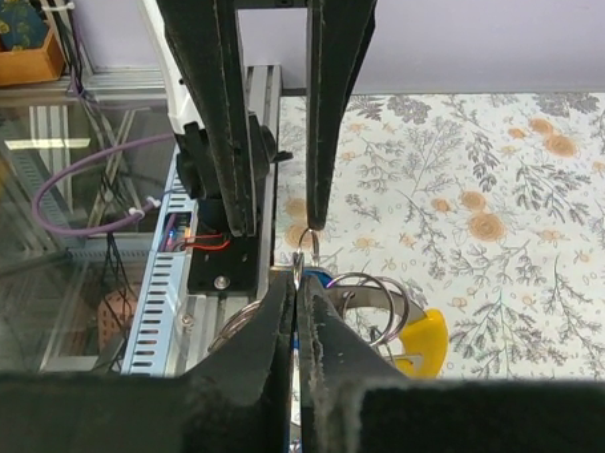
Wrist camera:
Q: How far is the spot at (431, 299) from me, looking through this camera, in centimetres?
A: 51.4 cm
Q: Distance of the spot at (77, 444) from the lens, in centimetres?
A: 3.2 cm
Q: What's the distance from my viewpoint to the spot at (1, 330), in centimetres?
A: 50.3 cm
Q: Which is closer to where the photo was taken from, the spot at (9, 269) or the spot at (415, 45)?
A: the spot at (9, 269)
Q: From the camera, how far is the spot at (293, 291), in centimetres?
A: 12.6 cm
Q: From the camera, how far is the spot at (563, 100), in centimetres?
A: 71.4 cm
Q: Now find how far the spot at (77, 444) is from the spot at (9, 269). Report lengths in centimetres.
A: 59.9 cm
